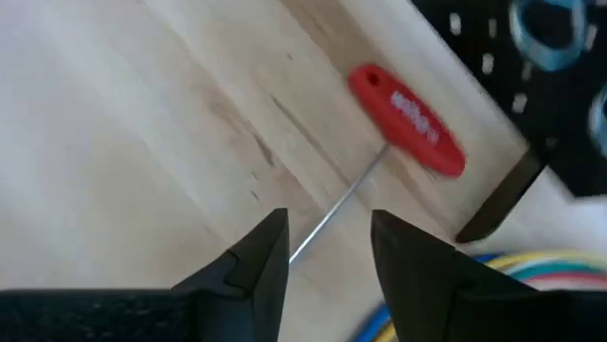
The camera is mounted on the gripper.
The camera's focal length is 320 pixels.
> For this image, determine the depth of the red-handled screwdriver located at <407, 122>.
15.5 cm.
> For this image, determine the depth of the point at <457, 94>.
18.5 cm.
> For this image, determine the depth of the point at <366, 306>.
14.9 cm.
